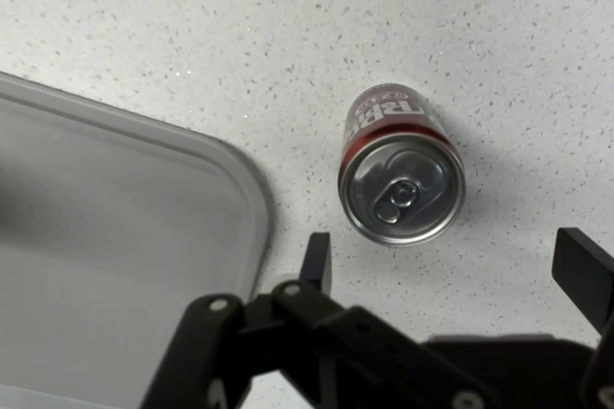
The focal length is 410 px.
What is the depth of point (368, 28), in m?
0.247
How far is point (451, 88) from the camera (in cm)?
26.3
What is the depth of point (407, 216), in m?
0.184
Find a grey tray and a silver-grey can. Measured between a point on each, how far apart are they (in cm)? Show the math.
Grey tray: at (135, 213), depth ≈ 29.4 cm
Silver-grey can: at (399, 171), depth ≈ 17.5 cm
Gap across the image ≈ 17.9 cm
Depth gap = 29.4 - 17.5 = 11.9 cm
Distance = √(gap across the image² + depth gap²) = √(17.9² + 11.9²) = 21.5 cm
